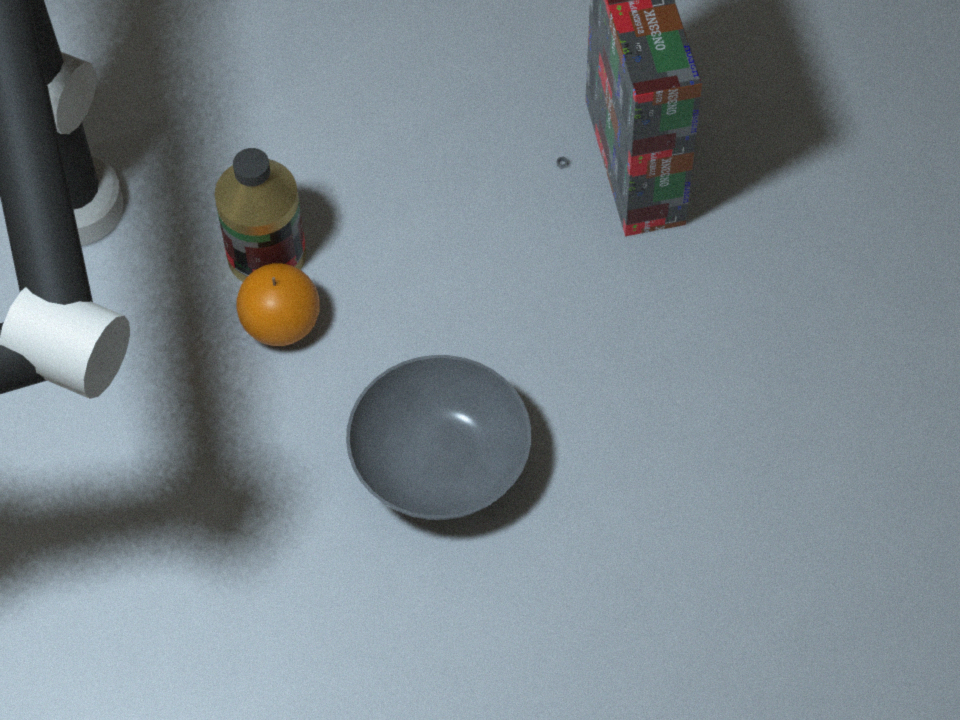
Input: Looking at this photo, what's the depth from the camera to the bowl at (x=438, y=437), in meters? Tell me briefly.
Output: Looks like 1.95 meters.
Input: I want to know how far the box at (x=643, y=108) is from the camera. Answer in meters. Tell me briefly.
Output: About 1.89 meters.
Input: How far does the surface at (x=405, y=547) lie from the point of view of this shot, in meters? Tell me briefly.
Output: Roughly 1.90 meters from the viewpoint.
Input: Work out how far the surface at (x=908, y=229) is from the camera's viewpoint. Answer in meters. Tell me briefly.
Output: That's 2.05 meters.
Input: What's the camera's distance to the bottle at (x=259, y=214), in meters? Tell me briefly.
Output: Roughly 1.94 meters from the viewpoint.
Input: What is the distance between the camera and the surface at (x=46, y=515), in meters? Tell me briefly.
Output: Its depth is about 1.92 meters.
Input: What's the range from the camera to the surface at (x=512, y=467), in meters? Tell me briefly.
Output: Close to 1.91 meters.
